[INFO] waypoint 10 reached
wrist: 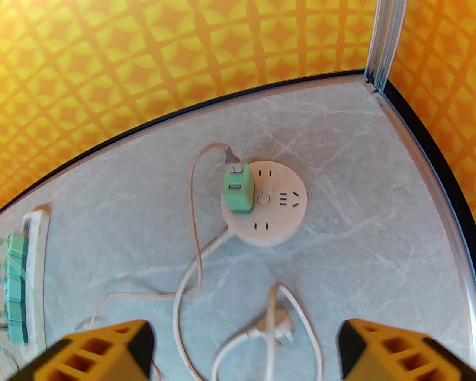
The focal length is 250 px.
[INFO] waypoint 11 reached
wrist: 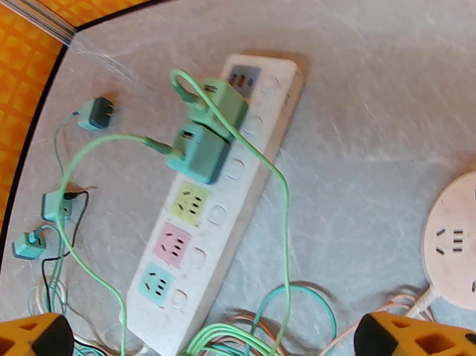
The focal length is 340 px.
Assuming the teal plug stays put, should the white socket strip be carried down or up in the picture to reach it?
Up.
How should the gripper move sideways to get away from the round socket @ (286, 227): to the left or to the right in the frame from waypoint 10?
Left.
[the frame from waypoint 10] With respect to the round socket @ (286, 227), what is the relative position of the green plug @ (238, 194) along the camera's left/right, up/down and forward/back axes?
5.2 cm left, 3.5 cm up, 2.6 cm back.
